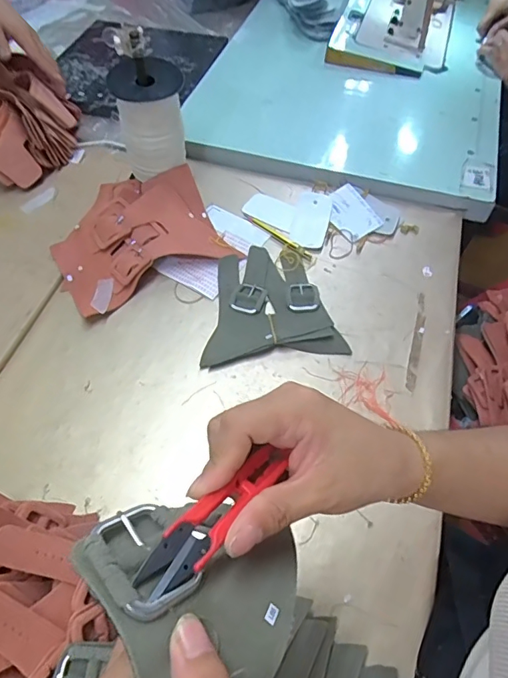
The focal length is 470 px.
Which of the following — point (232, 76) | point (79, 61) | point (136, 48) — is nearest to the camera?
point (136, 48)

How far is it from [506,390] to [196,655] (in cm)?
60.2

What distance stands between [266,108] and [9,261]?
0.726 m

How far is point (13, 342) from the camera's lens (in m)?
0.586

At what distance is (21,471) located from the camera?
499mm

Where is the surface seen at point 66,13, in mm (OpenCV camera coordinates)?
(-428, -744, 1064)

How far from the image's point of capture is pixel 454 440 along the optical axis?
0.305 metres

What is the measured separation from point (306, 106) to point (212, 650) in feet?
3.554

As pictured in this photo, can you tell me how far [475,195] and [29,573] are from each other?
719 millimetres

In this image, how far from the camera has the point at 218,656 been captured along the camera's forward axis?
0.190 metres

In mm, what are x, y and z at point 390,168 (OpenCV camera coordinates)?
(330, -410, 1124)

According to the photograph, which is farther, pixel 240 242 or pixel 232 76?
pixel 232 76

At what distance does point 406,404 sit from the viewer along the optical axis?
535 mm

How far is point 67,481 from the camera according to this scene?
1.619 ft

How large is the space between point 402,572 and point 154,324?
39.5 cm

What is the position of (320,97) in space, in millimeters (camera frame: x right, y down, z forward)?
(143, -520, 1003)

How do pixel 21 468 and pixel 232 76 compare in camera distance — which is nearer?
pixel 21 468

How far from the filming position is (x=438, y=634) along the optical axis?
40.6cm

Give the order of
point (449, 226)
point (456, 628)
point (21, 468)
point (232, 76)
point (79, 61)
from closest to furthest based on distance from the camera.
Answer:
point (456, 628) → point (21, 468) → point (449, 226) → point (79, 61) → point (232, 76)

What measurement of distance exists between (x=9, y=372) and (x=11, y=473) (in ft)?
0.419

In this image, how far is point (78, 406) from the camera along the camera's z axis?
1.773 ft

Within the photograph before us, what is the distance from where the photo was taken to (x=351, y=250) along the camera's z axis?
26.18 inches

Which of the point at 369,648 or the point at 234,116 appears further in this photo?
the point at 234,116
